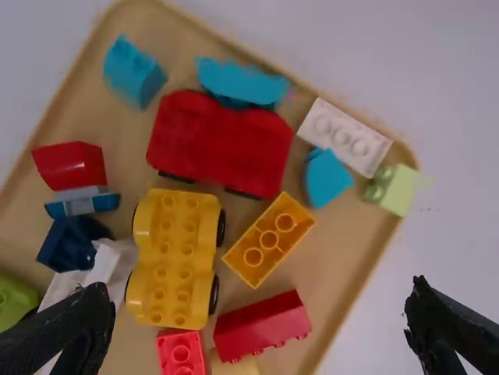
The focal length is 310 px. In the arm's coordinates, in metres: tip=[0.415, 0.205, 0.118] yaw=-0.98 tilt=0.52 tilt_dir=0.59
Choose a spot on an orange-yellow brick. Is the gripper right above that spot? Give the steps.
Orange-yellow brick: pixel (269, 240)
Spot straight below the gripper: (256, 251)
Offset right in the picture: about 0.009 m
Offset up in the picture: about 0.008 m
Picture right, in the arm's axes = (cos(yaw), sin(yaw)) = (cos(-0.98), sin(-0.98)) = (0.557, -0.830)
Picture up, in the arm's axes = (-sin(yaw), cos(yaw)) = (0.830, 0.557)
Move = offset right * picture right + offset up * picture up = 0.009 * (0.557, -0.830) + 0.008 * (0.830, 0.557) = (0.012, -0.003) m
Target = tip + move = (0.415, 0.205) + (0.012, -0.003) = (0.427, 0.202) m
Distance to move = sqrt(0.012^2 + (-0.003)^2) = 0.012 m
Lined up (within 0.02 m)? 0.012 < 0.02, so yes
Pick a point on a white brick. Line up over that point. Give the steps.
White brick: pixel (344, 137)
Spot straight below the gripper: (256, 251)
Offset right in the picture: about 0.066 m
Offset up in the picture: about 0.082 m
Picture right, in the arm's axes = (cos(yaw), sin(yaw)) = (cos(-0.98), sin(-0.98)) = (0.557, -0.830)
Picture up, in the arm's axes = (-sin(yaw), cos(yaw)) = (0.830, 0.557)
Move = offset right * picture right + offset up * picture up = 0.066 * (0.557, -0.830) + 0.082 * (0.830, 0.557) = (0.105, -0.009) m
Target = tip + move = (0.415, 0.205) + (0.105, -0.009) = (0.520, 0.196) m
Distance to move = sqrt(0.105^2 + (-0.009)^2) = 0.105 m
Lined up to begin with (within 0.02 m)? 0.105 >= 0.02, so no
